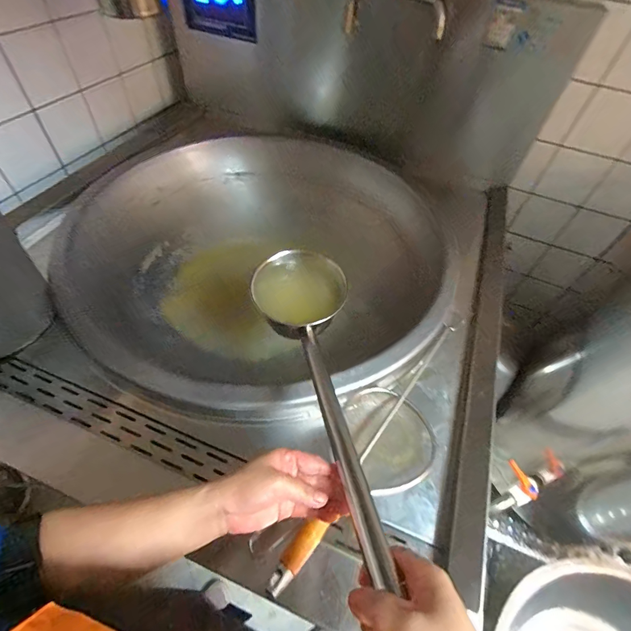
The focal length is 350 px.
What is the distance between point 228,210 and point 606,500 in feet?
4.407

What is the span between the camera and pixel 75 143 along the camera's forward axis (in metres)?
0.951

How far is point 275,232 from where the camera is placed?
1102 millimetres

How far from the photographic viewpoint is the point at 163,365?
759 mm

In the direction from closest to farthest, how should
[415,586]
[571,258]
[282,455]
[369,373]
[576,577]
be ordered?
[415,586] → [282,455] → [369,373] → [576,577] → [571,258]

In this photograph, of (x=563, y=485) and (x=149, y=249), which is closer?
(x=149, y=249)

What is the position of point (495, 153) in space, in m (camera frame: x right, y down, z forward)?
(0.517, -0.464, 0.996)

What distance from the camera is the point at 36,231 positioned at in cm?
76.7

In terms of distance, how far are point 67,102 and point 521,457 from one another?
5.324ft

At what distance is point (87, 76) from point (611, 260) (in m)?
1.604

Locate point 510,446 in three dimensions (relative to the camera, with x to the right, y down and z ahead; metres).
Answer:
(0.631, 0.423, 1.120)

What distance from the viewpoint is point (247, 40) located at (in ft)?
3.630

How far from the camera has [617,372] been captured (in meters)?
0.829

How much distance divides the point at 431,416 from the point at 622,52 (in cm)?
93.0

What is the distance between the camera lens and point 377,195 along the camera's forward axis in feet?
3.472

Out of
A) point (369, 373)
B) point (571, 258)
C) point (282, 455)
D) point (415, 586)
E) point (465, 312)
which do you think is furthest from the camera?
point (571, 258)

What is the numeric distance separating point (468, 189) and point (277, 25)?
2.674ft

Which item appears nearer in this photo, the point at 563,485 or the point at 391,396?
the point at 391,396

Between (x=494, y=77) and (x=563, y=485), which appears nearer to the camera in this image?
(x=494, y=77)

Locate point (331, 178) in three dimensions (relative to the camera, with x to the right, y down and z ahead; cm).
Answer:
(4.9, -42.7, 108.0)

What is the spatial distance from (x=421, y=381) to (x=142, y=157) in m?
0.903

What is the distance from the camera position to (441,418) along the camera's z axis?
1.996 feet

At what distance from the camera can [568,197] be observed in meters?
1.047
